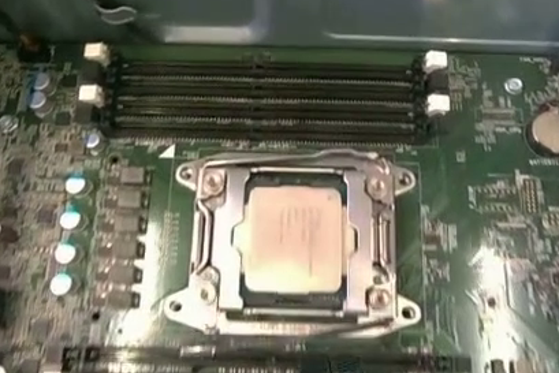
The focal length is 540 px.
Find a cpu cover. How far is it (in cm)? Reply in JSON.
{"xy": [369, 234], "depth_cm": 22.2}
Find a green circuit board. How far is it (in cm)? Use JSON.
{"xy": [517, 222], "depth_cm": 23.1}
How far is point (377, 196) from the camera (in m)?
0.23
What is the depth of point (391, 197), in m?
0.23
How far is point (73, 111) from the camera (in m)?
0.24
